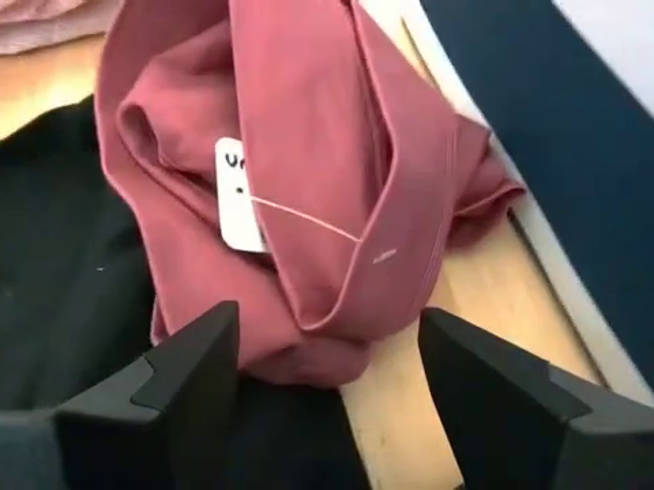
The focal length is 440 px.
Prompt: What horizontal direction in the frame should the black garment at 6,294 be shifted so that it lines up with the gripper?
Response: right

Prompt: To bring the white label to the black garment at 6,294, is the motion to the right or to the left in the image?
Response: left

Prompt: The pink garment at 290,79 is fixed in place; which horizontal direction should the black garment at 6,294 be shifted to reach it?
Response: right

Prompt: Ignoring left and right, is the pink garment at 290,79 up or down from the black garment at 6,294 in the picture?
Response: up

Prompt: Tell me if the pink garment at 290,79 is up or down from the white label in this photo.
Response: up

